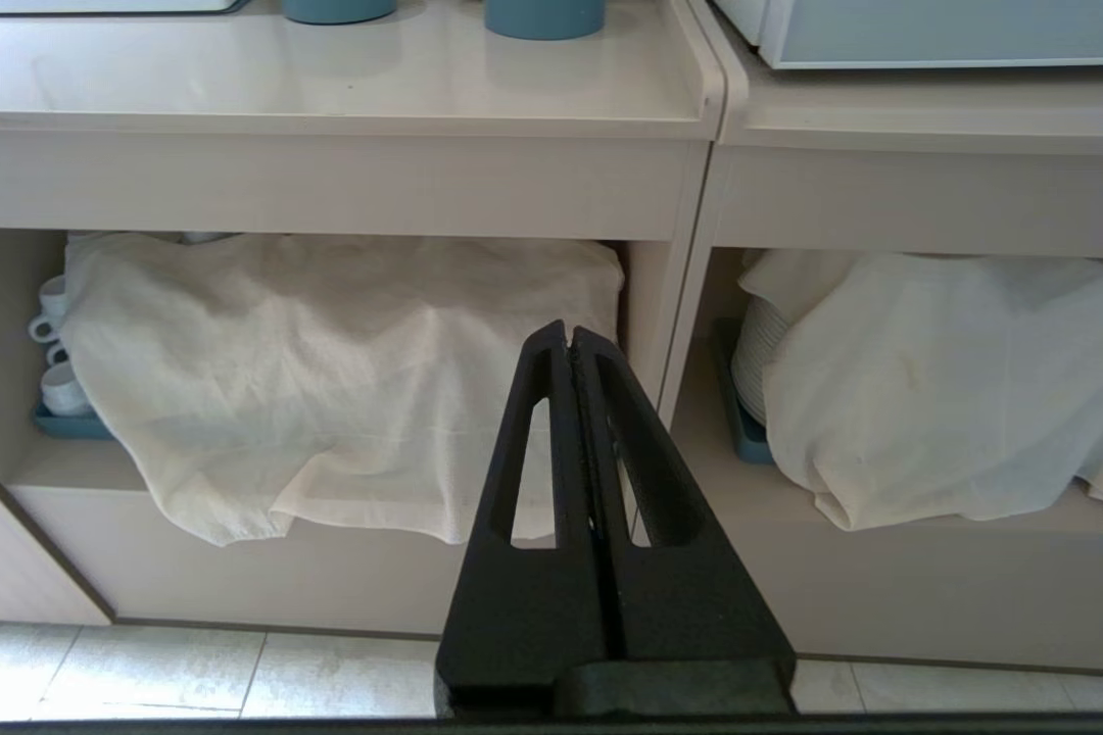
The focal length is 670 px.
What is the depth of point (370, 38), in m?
0.626
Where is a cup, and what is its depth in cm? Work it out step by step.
Location: (63, 391)
Endpoints: (49, 369), (73, 415)
Size in pixels = √((73 - 49)² + (415 - 369)²) = 52 px
Physical size ≈ 6.9 cm
Depth = focal length · physical size / size in pixels = 670 · 6.9 / 52 = 88.9 cm
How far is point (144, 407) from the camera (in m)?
0.843
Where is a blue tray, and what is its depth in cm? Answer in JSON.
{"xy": [749, 432], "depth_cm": 87.6}
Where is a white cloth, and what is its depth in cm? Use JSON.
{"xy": [294, 360], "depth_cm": 80.2}
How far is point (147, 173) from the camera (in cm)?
53.2
